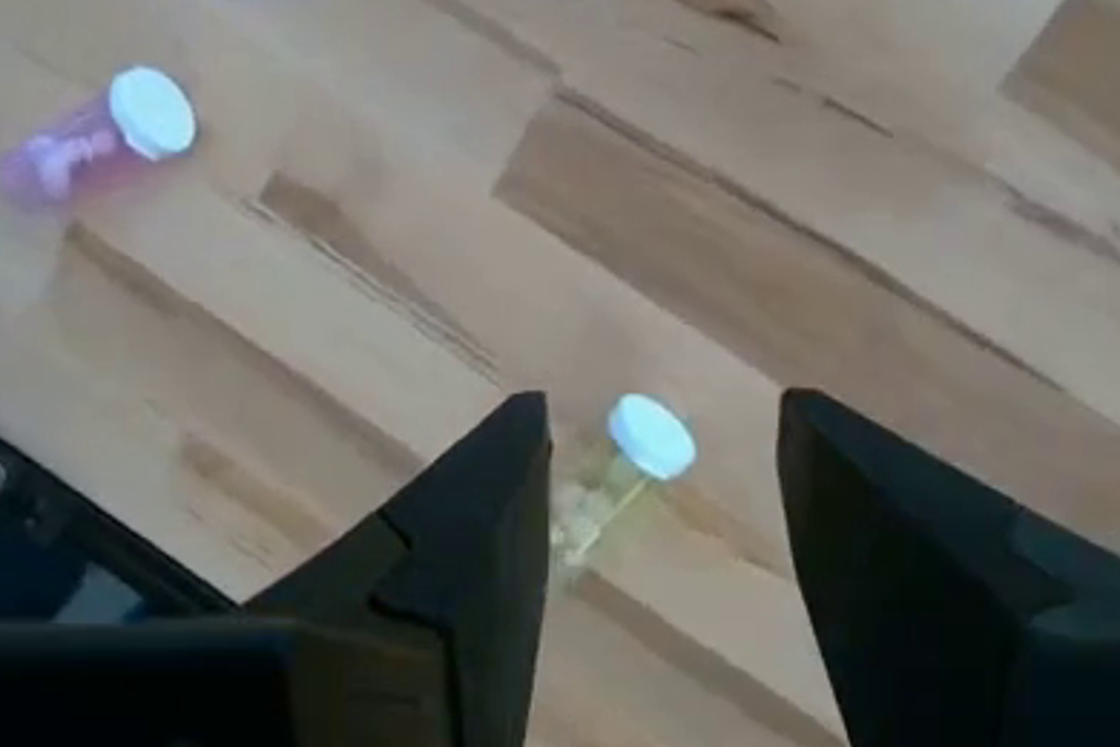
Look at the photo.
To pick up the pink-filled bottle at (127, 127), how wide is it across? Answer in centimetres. 2.5 cm
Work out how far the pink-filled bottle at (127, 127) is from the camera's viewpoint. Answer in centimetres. 27.2 cm
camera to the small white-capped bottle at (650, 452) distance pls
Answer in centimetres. 26.0 cm
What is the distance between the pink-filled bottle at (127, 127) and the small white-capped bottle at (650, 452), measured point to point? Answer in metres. 0.179 m
